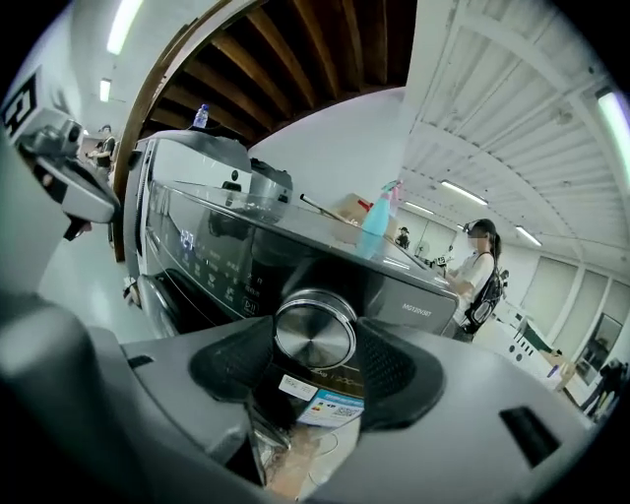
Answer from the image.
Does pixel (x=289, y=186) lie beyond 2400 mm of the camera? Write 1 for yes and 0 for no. 0
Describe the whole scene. A gripper is reaching toward the round silver knob on the front of a dark appliance with a lit display. Wooden stairs rise overhead, and a spray bottle and other items sit on top of the appliance. In the background, a person with a ponytail and a backpack stands in a bright room with a white ceiling and strip lights.
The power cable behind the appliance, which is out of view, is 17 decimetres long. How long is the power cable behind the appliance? The power cable is 17 decimetres long.
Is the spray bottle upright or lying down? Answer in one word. Upright
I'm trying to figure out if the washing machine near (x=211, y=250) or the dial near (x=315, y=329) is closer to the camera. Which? The dial sits closer.
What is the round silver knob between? The round silver knob is between the two dark pads of the gripper.
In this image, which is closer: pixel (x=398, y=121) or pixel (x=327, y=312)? That would be pixel (x=327, y=312).
